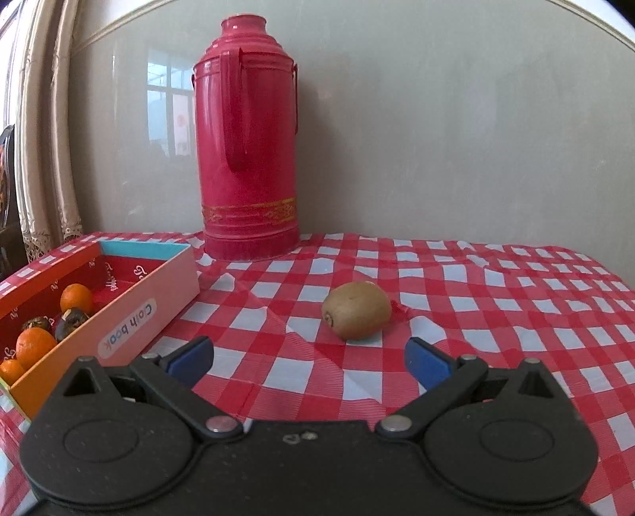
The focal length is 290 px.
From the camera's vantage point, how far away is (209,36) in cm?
41.4

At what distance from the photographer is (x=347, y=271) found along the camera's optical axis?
1.132ft

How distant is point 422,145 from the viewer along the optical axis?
431 mm

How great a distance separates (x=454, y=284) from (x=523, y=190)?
284mm

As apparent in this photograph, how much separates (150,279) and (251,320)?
10.1 cm

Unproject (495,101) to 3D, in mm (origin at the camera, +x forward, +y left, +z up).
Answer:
(368, -317, 285)

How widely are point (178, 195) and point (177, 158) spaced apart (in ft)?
0.253

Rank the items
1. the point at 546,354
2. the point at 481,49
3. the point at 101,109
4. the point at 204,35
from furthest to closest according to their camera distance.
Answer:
the point at 101,109, the point at 204,35, the point at 481,49, the point at 546,354

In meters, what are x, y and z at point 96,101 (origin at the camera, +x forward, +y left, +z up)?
(0.503, 0.530, 0.418)

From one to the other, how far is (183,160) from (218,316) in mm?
396

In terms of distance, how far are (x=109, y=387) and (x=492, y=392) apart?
0.113 m

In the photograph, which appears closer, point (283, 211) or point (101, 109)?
point (283, 211)

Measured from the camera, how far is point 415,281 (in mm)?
326

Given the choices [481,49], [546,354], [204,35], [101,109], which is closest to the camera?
[546,354]

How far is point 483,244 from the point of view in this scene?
0.448 metres

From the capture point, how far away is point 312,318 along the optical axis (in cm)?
27.3

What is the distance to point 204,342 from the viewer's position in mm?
117

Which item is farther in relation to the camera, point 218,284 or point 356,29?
point 356,29

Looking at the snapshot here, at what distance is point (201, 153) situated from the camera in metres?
0.366

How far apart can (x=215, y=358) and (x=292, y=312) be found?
9.1 centimetres

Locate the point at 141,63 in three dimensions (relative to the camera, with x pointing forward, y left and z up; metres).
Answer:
(0.452, 0.369, 0.453)

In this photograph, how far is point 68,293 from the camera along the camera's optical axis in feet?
0.790

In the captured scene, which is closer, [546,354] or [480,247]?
[546,354]
